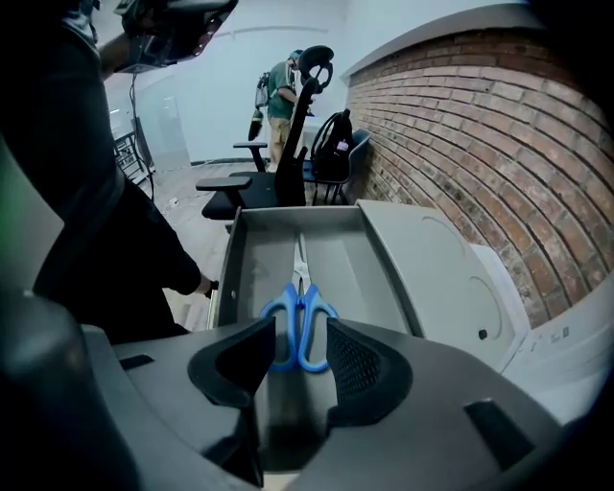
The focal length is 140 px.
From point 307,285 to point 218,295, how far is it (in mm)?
85

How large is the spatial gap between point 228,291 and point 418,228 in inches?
8.85

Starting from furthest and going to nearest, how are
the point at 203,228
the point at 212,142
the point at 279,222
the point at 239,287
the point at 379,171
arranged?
1. the point at 212,142
2. the point at 203,228
3. the point at 379,171
4. the point at 279,222
5. the point at 239,287

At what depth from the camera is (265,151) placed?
2.10m

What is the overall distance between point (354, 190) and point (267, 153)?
66.74 inches

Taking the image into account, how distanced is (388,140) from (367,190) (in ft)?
1.32

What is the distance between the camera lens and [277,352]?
110 mm

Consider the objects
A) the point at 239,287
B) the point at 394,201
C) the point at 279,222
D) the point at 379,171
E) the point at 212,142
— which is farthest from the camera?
the point at 212,142

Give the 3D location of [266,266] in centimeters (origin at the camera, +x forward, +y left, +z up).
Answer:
(16.6, 4.4, -2.5)

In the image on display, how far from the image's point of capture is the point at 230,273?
0.13 metres

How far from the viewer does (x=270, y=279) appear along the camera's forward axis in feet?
0.51

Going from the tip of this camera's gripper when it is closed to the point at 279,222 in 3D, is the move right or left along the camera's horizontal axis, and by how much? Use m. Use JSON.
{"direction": "left", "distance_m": 0.026}

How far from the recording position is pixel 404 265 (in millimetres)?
118

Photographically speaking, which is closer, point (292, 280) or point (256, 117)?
point (292, 280)

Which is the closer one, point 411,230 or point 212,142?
point 411,230

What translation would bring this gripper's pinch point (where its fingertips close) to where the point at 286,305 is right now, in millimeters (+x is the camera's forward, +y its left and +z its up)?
(21, 9, -3)

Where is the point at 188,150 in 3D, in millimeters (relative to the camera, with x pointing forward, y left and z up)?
(1928, 2094, 1728)

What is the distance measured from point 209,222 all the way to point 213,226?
0.267 feet

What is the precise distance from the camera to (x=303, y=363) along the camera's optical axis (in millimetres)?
96

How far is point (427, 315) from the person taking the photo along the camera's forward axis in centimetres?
8.7

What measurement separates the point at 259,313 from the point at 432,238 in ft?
0.71

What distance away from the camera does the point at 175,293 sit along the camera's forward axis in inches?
31.07

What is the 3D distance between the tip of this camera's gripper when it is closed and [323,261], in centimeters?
8.2

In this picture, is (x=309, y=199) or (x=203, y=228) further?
(x=309, y=199)

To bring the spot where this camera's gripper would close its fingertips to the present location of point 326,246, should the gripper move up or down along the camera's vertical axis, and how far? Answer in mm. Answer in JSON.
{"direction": "up", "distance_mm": 51}

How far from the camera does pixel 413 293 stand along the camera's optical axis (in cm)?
10.0

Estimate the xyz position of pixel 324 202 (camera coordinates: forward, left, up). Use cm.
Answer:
(163.0, -24.0, 49.2)
